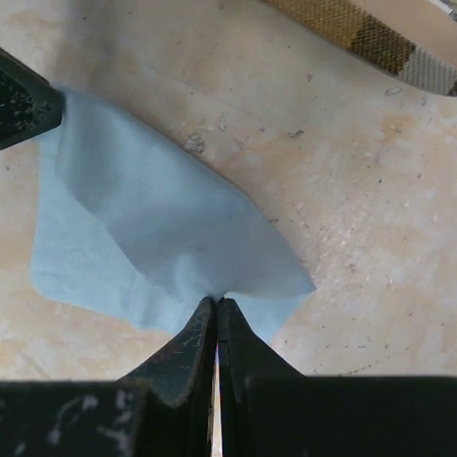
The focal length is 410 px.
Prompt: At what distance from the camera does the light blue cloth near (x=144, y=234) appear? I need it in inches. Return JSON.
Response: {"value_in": 7}

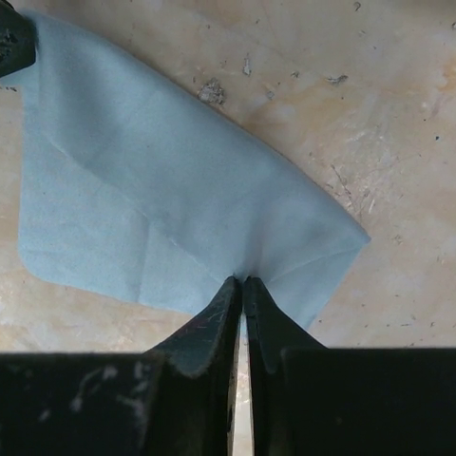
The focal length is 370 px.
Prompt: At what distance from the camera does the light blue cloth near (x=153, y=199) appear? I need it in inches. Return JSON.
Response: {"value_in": 5}

